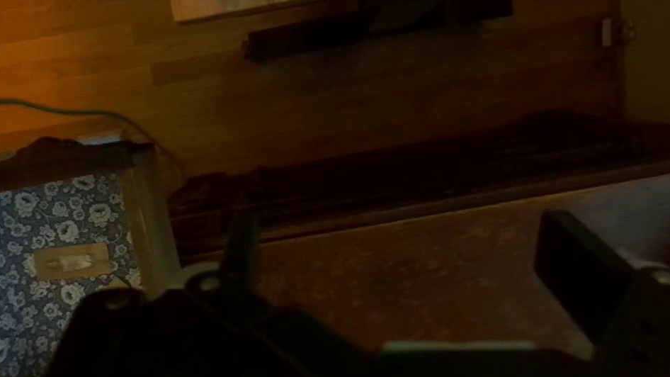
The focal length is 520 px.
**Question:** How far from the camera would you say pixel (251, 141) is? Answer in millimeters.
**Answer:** 1383

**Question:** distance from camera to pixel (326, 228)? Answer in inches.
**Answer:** 21.3

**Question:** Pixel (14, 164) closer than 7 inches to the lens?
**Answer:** No.

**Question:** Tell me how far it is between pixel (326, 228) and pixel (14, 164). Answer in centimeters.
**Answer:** 29.5

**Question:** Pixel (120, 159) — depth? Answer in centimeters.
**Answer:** 43.6

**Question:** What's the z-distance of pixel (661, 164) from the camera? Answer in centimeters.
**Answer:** 54.2

